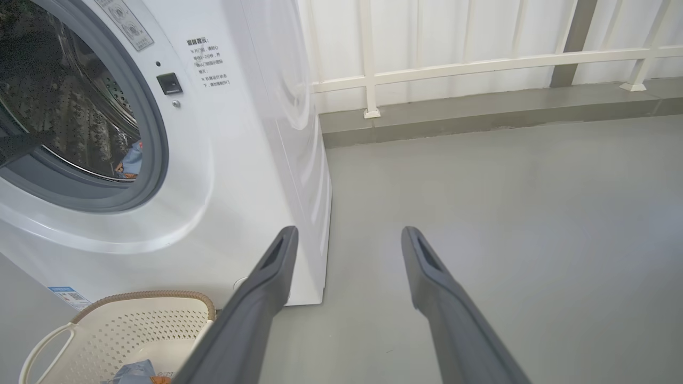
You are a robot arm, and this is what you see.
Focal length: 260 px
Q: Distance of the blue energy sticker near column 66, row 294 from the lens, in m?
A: Around 0.518 m.
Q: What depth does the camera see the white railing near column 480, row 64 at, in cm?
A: It's 99.4 cm away.
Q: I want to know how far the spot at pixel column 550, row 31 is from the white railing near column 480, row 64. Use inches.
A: Estimated: 10.9 in.
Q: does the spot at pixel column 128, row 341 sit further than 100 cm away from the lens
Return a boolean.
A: False
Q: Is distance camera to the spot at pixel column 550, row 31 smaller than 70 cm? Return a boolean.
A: False
